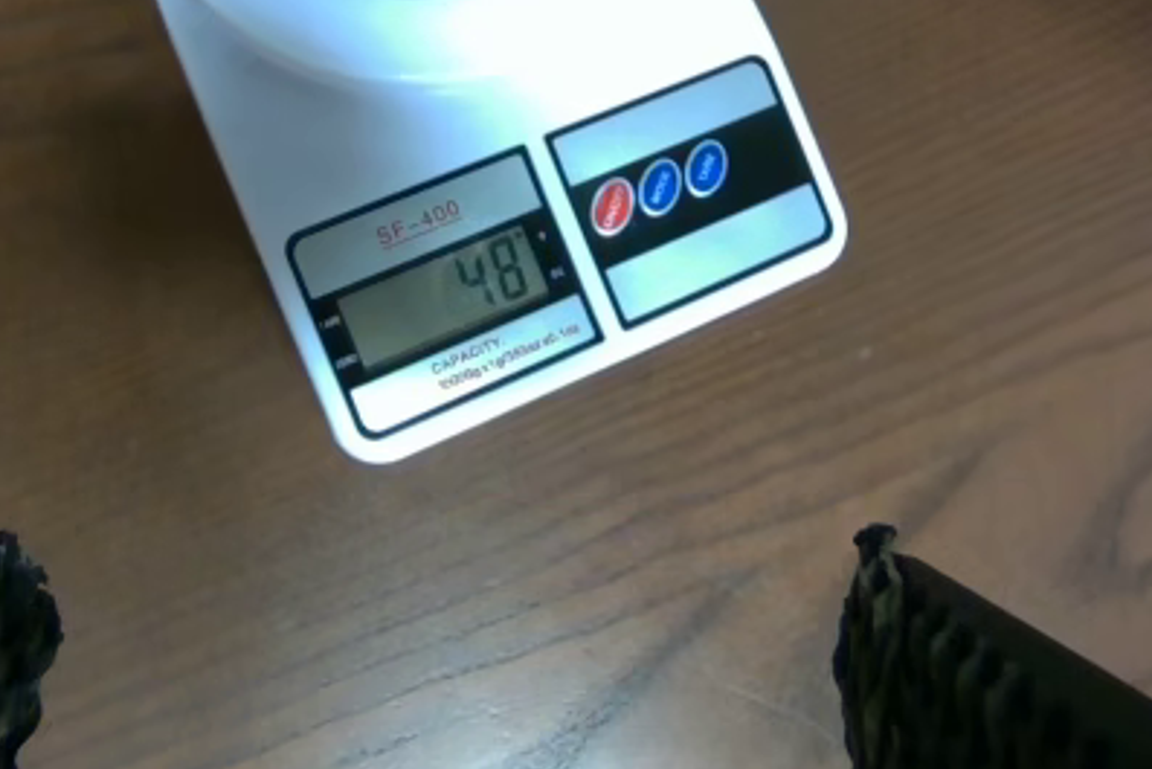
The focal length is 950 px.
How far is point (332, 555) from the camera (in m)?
0.24
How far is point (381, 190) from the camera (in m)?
0.24
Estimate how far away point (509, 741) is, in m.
0.24
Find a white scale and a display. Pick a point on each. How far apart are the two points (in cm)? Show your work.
White scale: at (520, 158), depth ≈ 24.7 cm
Display: at (477, 282), depth ≈ 24.2 cm
Offset in the image plane ≈ 3.4 cm
Depth offset = 24.7 - 24.2 = 0.5 cm
Straight-line distance = √(offset in the image plane² + depth offset²) = √(3.4² + 0.5²) = 3.4 cm
